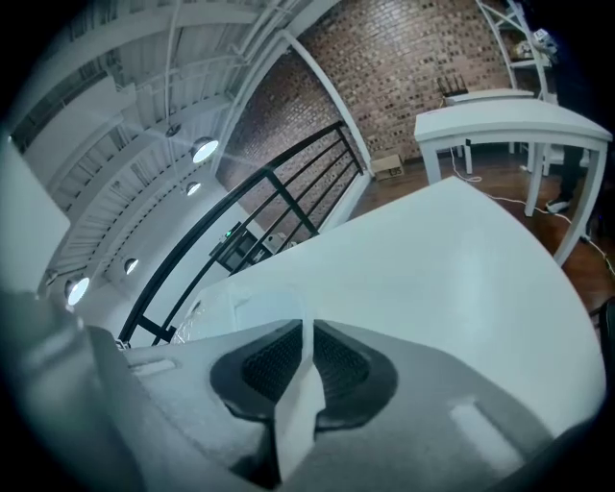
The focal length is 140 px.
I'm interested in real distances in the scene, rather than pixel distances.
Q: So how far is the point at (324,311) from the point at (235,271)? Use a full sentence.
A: A straight line from the point at (324,311) to the point at (235,271) would be 97.9 cm long.
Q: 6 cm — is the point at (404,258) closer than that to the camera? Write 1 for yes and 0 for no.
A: 0
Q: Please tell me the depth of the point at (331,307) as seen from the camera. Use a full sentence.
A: From the viewpoint of this photo, the point at (331,307) is 14.7 cm away.
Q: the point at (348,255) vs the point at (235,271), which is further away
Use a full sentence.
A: Comparing the point at (348,255) with the point at (235,271), the object at greater depth is the point at (235,271).
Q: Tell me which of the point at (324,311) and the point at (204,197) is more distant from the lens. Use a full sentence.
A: Of the pair the point at (324,311) and the point at (204,197), the one farther out is the point at (204,197).
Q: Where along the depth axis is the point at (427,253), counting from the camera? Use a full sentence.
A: From the lens, the point at (427,253) is about 11.9 cm away.
